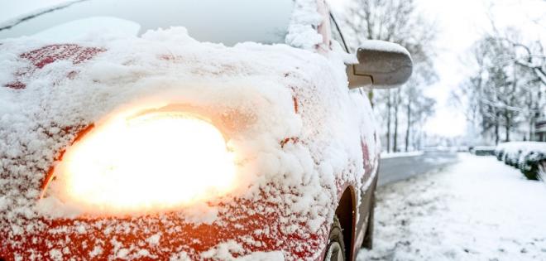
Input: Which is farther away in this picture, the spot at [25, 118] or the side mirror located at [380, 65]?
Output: side mirror located at [380, 65]
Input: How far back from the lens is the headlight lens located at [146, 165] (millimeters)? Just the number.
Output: 1269
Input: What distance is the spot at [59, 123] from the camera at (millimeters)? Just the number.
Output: 1292
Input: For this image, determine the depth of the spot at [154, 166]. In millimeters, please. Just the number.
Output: 1268
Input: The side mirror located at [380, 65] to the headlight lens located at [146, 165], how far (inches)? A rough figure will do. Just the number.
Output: 40
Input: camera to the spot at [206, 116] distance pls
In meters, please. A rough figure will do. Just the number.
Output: 1.30
